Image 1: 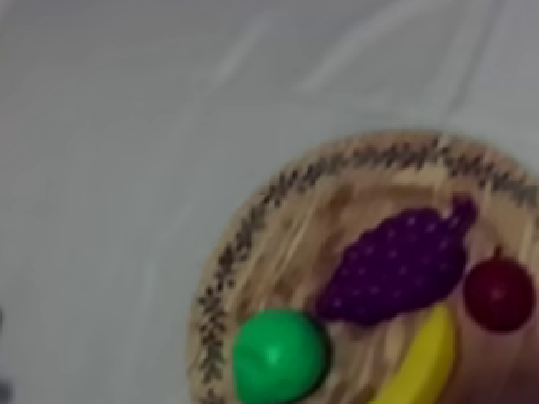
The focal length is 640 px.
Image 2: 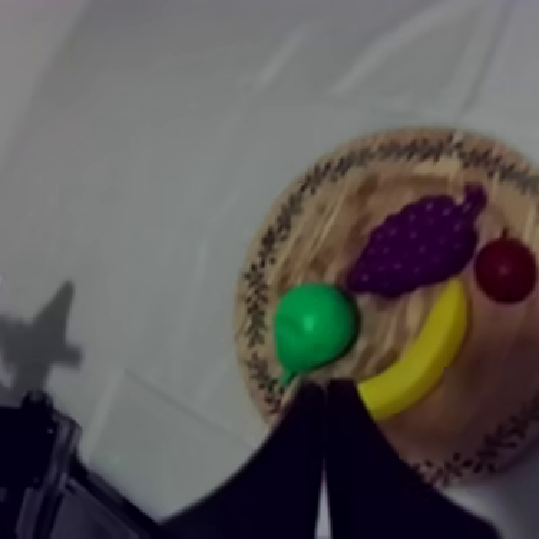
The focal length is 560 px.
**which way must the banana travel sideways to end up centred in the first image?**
Left

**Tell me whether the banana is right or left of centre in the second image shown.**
Right

